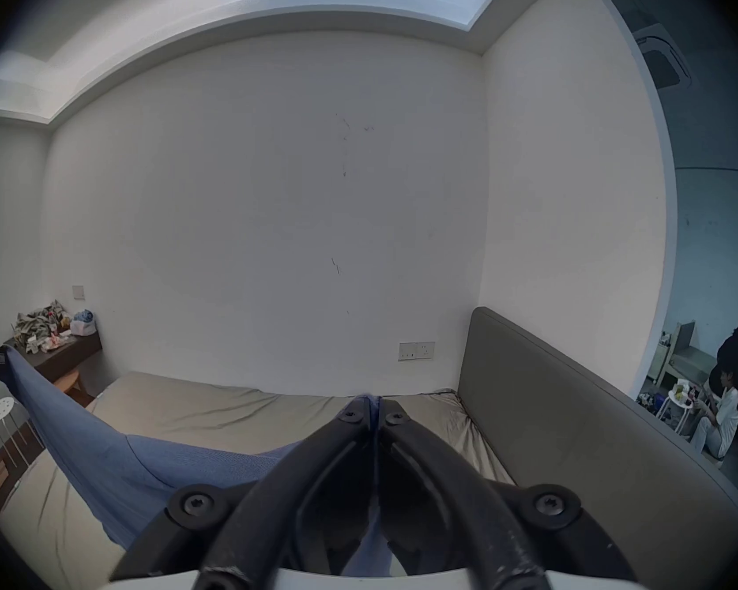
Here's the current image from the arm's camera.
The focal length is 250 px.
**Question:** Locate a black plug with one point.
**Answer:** I can't tell, because I don't see any black plug.

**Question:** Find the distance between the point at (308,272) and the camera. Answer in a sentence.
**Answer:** The depth of the point at (308,272) is 1063 mm.

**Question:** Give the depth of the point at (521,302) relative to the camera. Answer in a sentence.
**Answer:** Measured from the camera, the point at (521,302) is 841 mm away.

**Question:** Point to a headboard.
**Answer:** (569,416)

